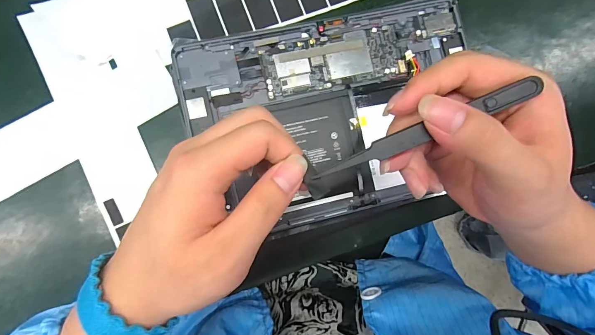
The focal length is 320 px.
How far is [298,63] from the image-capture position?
278 mm

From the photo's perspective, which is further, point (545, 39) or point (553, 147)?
point (545, 39)

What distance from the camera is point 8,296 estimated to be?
11.85 inches

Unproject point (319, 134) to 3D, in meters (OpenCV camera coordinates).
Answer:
(0.019, -0.028, 0.274)

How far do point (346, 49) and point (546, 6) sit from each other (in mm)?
236

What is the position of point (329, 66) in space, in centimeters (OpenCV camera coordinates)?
(2.9, -8.8, 27.9)

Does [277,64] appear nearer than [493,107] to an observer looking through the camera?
No

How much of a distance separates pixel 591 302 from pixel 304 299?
0.799 feet

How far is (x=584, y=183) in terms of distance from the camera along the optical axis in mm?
598

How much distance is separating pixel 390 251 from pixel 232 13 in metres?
0.365

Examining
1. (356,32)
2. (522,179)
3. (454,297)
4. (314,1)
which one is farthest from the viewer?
(314,1)

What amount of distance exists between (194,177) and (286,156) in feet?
0.151

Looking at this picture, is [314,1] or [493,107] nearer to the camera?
[493,107]

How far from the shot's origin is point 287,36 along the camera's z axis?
27.8 centimetres

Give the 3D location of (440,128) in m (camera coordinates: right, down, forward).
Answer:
(0.065, -0.017, 0.143)

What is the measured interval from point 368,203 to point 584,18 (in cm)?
31.9

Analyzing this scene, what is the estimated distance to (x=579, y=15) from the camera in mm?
331

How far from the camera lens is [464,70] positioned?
0.481 feet

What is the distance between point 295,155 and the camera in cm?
16.6

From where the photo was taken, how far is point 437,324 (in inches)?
9.44

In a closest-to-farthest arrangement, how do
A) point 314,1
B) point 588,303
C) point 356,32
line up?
point 588,303, point 356,32, point 314,1

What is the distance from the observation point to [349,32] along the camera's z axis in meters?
0.284

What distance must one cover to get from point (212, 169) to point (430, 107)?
0.103 meters
